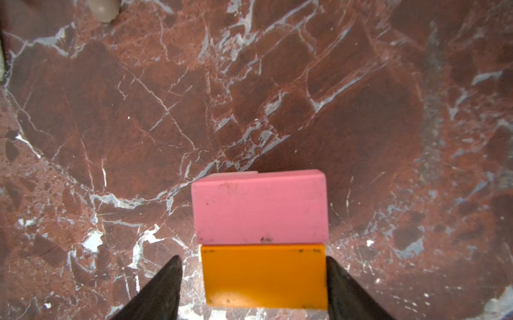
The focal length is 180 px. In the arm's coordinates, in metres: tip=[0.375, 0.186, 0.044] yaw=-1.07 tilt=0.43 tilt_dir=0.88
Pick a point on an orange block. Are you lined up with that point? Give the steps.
Orange block: pixel (273, 276)
Spot straight below the gripper: (248, 264)
Offset right in the picture ≈ 0.013 m
Offset up in the picture ≈ 0.002 m
Picture right, in the arm's axes = (cos(yaw), sin(yaw)) = (cos(-1.07), sin(-1.07)) = (0.480, -0.877)
Picture up, in the arm's axes = (-sin(yaw), cos(yaw)) = (0.877, 0.480)
Move = offset right * picture right + offset up * picture up = 0.013 * (0.480, -0.877) + 0.002 * (0.877, 0.480) = (0.008, -0.010) m
New position = tip + move = (0.375, 0.186) + (0.008, -0.010) = (0.383, 0.176) m
Length of the move = sqrt(0.008^2 + (-0.010)^2) = 0.013 m
Lined up (within 0.02 m)? 0.013 < 0.02, so yes
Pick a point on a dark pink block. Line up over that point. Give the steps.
Dark pink block: pixel (253, 207)
Spot straight below the gripper: (248, 264)
Offset right in the picture ≈ 0.004 m
Offset up in the picture ≈ 0.032 m
Picture right, in the arm's axes = (cos(yaw), sin(yaw)) = (cos(-1.07), sin(-1.07)) = (0.480, -0.877)
Picture up, in the arm's axes = (-sin(yaw), cos(yaw)) = (0.877, 0.480)
Move = offset right * picture right + offset up * picture up = 0.004 * (0.480, -0.877) + 0.032 * (0.877, 0.480) = (0.030, 0.012) m
New position = tip + move = (0.375, 0.186) + (0.030, 0.012) = (0.405, 0.198) m
Length of the move = sqrt(0.030^2 + 0.012^2) = 0.032 m
Lined up before the move (within 0.02 m)? 0.032 >= 0.02, so no
